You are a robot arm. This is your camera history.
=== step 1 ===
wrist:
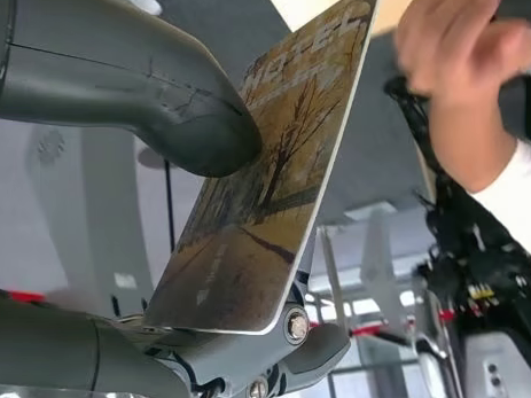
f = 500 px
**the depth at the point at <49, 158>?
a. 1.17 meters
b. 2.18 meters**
a.

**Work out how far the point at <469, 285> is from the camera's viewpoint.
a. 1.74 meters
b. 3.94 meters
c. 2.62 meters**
a.

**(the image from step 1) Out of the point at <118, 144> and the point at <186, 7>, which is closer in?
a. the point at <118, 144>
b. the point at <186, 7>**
a.

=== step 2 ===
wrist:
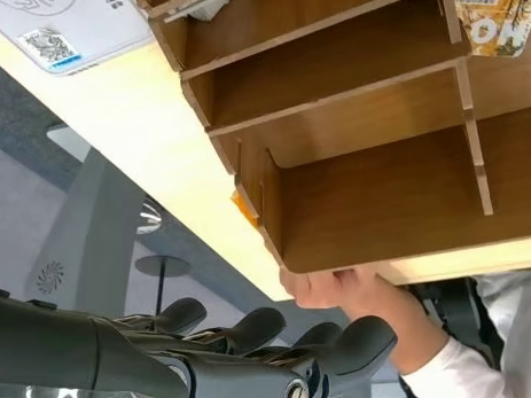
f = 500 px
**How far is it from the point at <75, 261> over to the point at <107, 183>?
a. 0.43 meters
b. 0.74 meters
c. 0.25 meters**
c.

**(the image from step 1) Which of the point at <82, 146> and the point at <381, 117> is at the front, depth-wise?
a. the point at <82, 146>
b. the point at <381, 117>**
a.

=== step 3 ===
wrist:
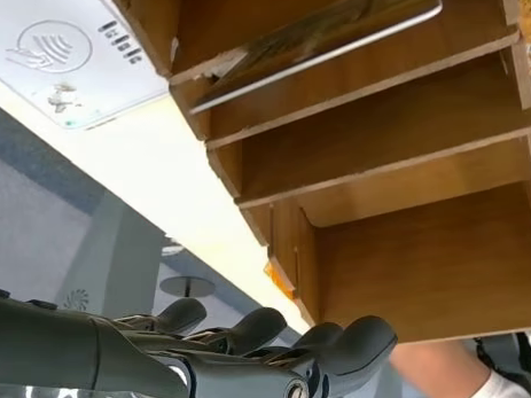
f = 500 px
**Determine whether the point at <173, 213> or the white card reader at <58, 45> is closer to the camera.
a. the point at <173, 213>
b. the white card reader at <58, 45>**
b.

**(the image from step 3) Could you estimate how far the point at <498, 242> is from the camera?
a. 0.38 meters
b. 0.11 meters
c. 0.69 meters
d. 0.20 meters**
d.

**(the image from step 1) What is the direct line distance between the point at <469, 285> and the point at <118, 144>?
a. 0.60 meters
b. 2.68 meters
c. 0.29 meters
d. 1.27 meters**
d.

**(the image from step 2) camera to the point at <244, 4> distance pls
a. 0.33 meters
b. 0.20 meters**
b.

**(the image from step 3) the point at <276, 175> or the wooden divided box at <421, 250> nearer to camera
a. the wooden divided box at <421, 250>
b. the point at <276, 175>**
b.

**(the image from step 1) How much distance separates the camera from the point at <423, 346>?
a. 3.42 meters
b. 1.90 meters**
b.

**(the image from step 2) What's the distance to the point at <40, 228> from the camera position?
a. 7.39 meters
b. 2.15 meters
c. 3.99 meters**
b.

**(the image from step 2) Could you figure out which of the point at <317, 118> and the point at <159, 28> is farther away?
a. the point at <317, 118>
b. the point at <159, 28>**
a.

